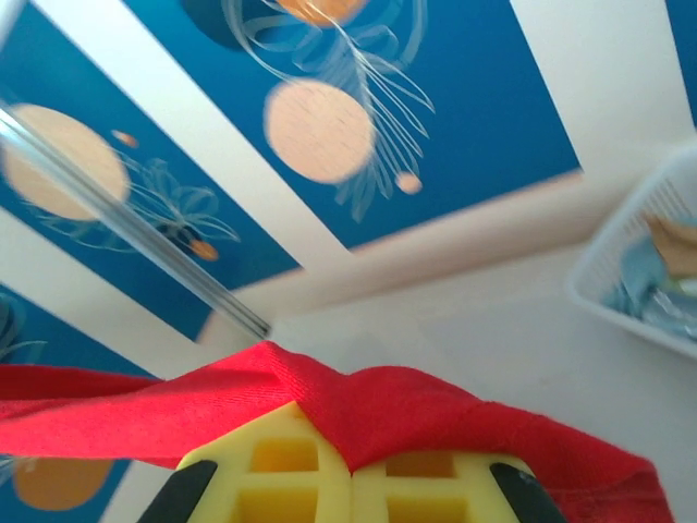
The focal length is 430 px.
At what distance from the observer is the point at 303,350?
0.931m

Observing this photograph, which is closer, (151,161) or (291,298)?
(151,161)

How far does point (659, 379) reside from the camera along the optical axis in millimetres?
475

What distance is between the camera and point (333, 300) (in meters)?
0.962

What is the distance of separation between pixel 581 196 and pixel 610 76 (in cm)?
17.5

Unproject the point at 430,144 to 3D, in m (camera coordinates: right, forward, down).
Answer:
(0.121, 0.613, -0.168)

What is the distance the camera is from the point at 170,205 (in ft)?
2.814

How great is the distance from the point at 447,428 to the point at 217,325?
1028 mm

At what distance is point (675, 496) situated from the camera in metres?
0.405

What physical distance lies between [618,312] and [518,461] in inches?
20.68

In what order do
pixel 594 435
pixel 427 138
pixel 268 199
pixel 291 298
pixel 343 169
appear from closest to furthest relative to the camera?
pixel 594 435, pixel 427 138, pixel 343 169, pixel 268 199, pixel 291 298

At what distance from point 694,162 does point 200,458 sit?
25.70 inches

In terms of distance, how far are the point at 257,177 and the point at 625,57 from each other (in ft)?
1.788

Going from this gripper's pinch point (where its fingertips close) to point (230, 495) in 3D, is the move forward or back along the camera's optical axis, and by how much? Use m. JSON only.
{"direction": "back", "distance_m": 0.037}

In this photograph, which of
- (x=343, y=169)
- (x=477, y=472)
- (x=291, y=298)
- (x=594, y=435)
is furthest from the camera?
(x=291, y=298)

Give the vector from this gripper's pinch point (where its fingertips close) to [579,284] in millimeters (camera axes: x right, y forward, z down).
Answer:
(274, 408, -6)

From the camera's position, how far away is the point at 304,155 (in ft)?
2.238

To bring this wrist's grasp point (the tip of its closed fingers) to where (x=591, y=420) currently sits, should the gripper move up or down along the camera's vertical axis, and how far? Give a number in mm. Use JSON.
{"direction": "down", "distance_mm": 150}

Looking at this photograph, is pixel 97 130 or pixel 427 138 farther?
pixel 97 130

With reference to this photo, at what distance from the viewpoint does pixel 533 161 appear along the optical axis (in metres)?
0.592

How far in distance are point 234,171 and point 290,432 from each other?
72.3cm

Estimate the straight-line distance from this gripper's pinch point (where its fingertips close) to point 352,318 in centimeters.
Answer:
80.7

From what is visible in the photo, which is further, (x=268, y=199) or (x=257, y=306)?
(x=257, y=306)

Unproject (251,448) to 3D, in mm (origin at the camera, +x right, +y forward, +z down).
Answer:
(-15, 68, 30)

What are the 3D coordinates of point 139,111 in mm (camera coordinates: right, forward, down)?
(-340, 699, -247)

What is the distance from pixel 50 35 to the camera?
0.634 metres

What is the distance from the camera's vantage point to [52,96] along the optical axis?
2.362 feet
